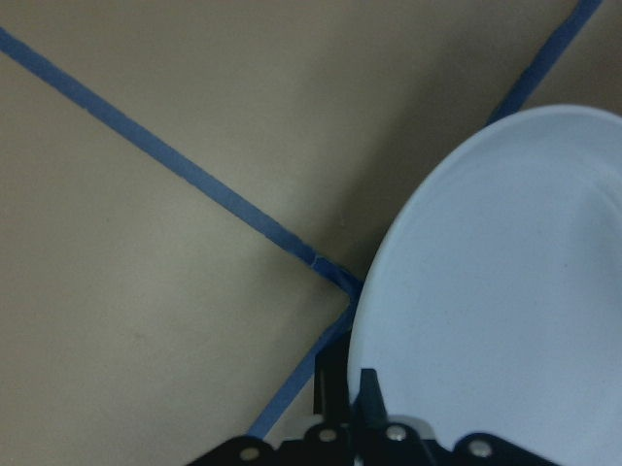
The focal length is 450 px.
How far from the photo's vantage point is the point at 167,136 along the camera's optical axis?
0.737 ft

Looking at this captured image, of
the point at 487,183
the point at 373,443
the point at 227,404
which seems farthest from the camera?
the point at 227,404

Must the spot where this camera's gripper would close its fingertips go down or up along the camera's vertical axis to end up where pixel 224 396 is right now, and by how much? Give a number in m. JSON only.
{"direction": "down", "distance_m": 0.030}

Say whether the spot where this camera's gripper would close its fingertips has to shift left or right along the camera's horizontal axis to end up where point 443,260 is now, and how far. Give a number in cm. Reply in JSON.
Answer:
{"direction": "right", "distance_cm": 4.2}

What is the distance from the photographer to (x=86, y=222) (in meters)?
0.232

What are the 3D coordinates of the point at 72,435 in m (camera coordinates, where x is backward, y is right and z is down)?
(-0.246, -0.132, 0.110)

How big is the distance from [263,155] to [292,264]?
5.7 cm

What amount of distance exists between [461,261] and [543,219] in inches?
1.77

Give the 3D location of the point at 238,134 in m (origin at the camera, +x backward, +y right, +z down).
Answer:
(-0.225, -0.037, -0.050)

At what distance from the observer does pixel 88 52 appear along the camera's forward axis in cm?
21.8

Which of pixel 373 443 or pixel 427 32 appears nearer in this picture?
pixel 373 443

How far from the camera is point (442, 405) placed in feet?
0.627

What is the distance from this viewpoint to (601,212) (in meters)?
0.208

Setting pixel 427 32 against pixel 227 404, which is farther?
pixel 227 404

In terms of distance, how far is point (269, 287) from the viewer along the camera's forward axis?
0.236 metres

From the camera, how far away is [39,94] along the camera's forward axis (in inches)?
8.70

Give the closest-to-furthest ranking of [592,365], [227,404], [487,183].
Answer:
1. [487,183]
2. [592,365]
3. [227,404]

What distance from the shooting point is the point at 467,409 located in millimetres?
196

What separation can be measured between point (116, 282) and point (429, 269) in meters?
0.158

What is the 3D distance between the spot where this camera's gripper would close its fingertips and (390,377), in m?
0.025

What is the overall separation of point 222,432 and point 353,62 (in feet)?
0.678

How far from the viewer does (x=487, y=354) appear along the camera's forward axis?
0.652 ft

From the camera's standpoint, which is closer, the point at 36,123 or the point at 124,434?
the point at 36,123

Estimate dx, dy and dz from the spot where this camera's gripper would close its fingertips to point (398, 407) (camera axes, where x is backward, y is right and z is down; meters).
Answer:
(-0.021, 0.022, 0.012)

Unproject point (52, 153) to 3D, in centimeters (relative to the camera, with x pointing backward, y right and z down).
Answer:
(-22.6, -13.1, -4.1)

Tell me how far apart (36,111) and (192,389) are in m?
0.163

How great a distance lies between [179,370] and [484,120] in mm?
204
